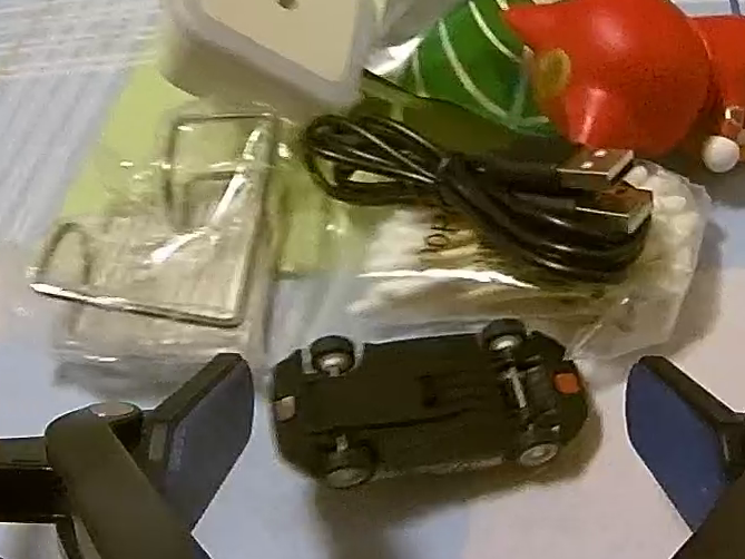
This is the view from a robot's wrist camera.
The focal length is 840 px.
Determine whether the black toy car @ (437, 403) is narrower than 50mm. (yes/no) yes
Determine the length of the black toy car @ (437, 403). Estimated 0.066m.
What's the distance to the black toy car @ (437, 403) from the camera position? Roughly 0.166m from the viewpoint.
